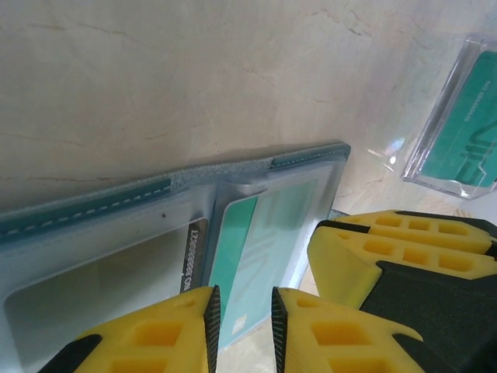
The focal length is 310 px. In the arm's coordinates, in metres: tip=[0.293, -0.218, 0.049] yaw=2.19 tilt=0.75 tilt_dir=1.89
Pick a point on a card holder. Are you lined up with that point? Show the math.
Card holder: at (87, 259)
Spot straight below the gripper: (207, 264)
Gap right in the image ≈ -0.032 m
Gap up in the image ≈ 0.026 m
Image right, in the arm's axes = (cos(yaw), sin(yaw)) = (cos(2.19), sin(2.19)) = (-0.580, 0.814)
Image up, in the arm's axes = (-sin(yaw), cos(yaw)) = (-0.814, -0.580)
Move = gap right · image right + gap up · image up = -0.032 · (-0.580, 0.814) + 0.026 · (-0.814, -0.580) = (-0.003, -0.041) m
Target = tip + move = (0.293, -0.218) + (-0.003, -0.041) = (0.290, -0.259) m
Length of the move = √((-0.003)² + (-0.041)²) = 0.041 m
Lined up (within 0.02 m)? 0.041 ≥ 0.02, so no
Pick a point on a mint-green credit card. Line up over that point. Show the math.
Mint-green credit card: at (261, 228)
Spot straight below the gripper: (207, 264)
Gap right in the image ≈ 0.026 m
Gap up in the image ≈ 0.000 m
Image right, in the arm's axes = (cos(yaw), sin(yaw)) = (cos(2.19), sin(2.19)) = (-0.580, 0.814)
Image up, in the arm's axes = (-sin(yaw), cos(yaw)) = (-0.814, -0.580)
Move = gap right · image right + gap up · image up = 0.026 · (-0.580, 0.814) + 0.000 · (-0.814, -0.580) = (-0.015, 0.021) m
Target = tip + move = (0.293, -0.218) + (-0.015, 0.021) = (0.278, -0.197) m
Length of the move = √((-0.015)² + 0.021²) = 0.026 m
Lined up before the move (within 0.02 m)? 0.026 ≥ 0.02, so no
